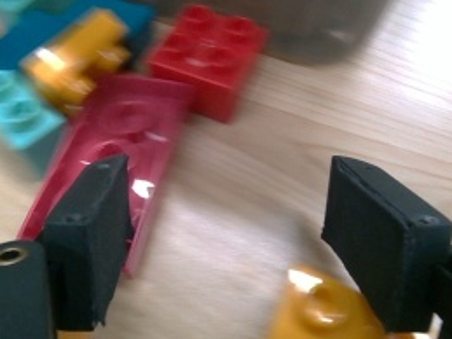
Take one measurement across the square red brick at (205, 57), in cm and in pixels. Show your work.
Actual size: about 3.1 cm
Edges: (167, 40), (249, 78)
Apparent size = sqrt((249 - 167)^2 + (78 - 40)^2) = 90 px
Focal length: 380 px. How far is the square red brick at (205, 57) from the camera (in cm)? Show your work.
Distance from the camera = focal length * actual size / apparent size = 380 * 3.1 / 90 = 13.1 cm
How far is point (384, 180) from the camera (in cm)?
7.9
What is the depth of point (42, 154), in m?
0.117
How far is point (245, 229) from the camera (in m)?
0.114
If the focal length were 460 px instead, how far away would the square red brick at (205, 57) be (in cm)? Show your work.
Distance from the camera = focal length * actual size / apparent size = 460 * 3.1 / 90 = 15.8 cm
